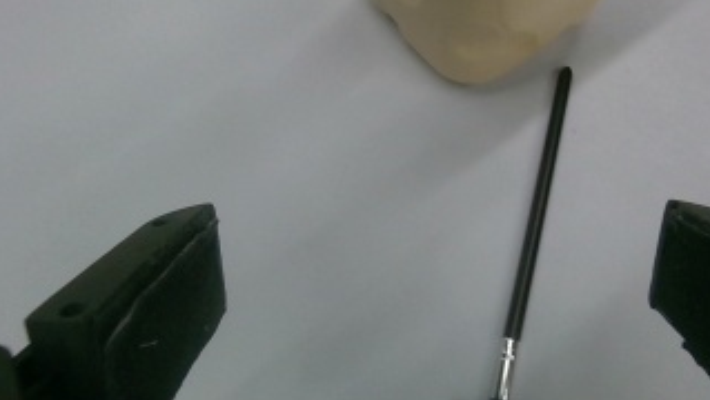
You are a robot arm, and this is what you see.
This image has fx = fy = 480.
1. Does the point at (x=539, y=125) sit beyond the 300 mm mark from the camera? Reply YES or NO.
NO.
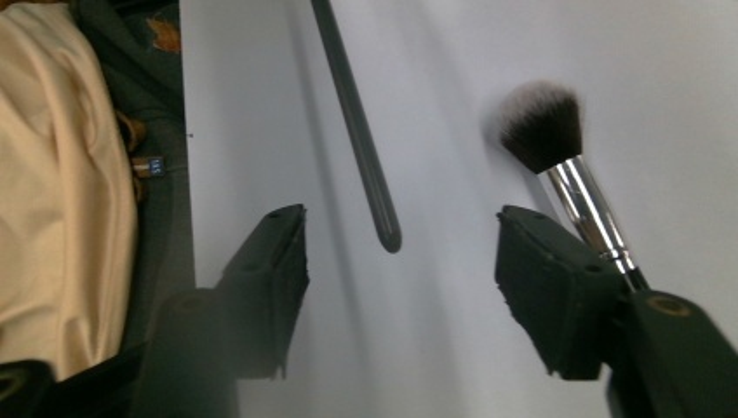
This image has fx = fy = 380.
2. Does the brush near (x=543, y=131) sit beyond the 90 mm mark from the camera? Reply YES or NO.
YES.
